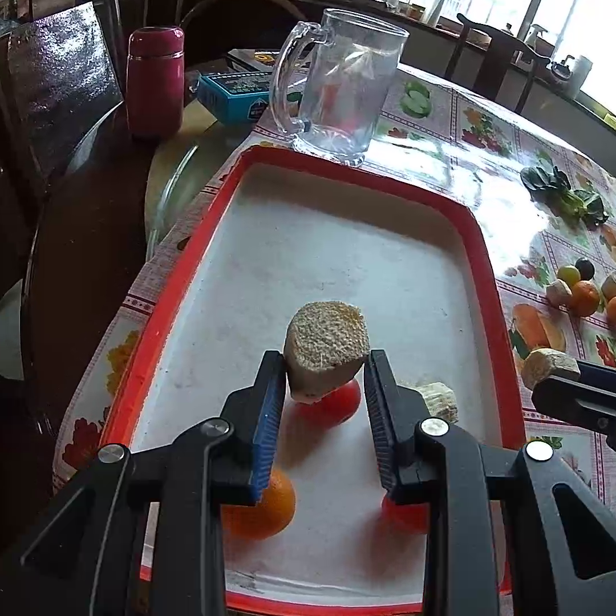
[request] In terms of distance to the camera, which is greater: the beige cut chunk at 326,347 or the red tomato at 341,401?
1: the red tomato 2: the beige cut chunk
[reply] 1
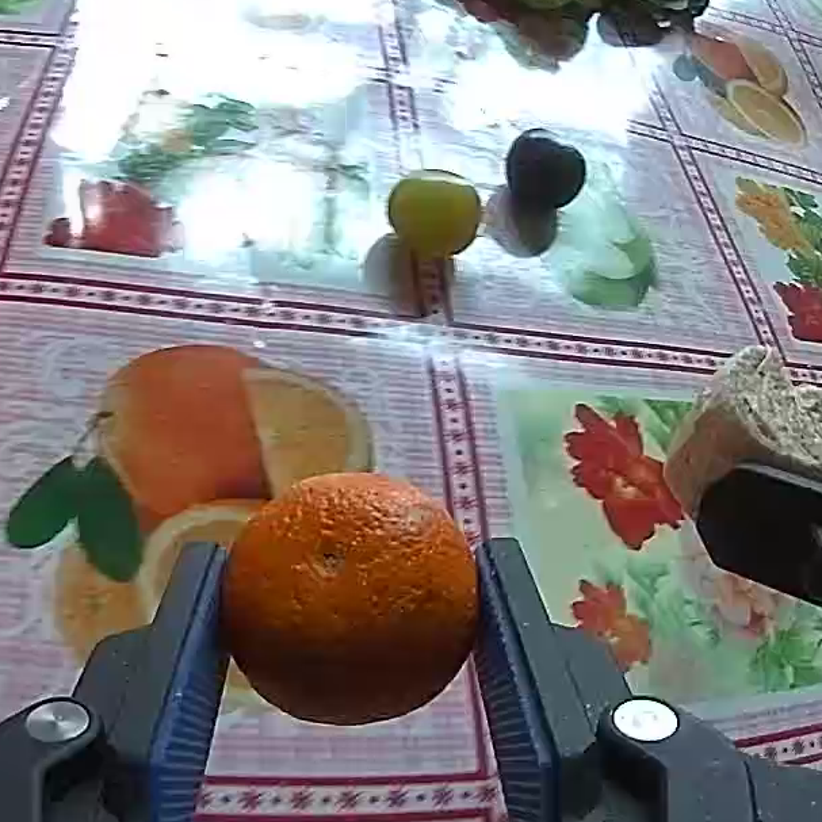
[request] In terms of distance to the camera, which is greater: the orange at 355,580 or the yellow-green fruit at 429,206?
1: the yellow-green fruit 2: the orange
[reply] 1
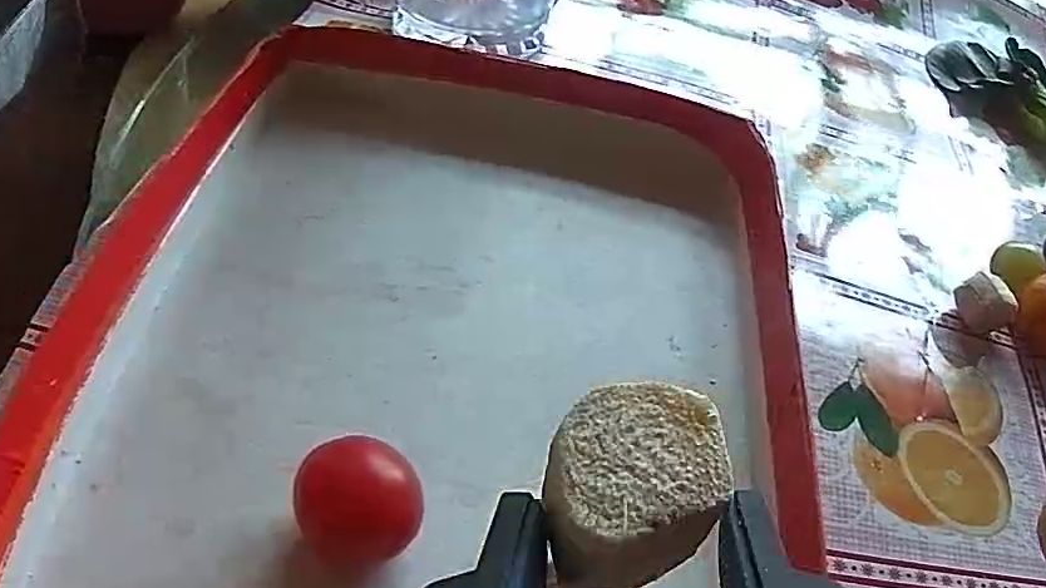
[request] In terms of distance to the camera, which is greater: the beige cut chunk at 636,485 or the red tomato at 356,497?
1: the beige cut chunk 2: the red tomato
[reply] 2
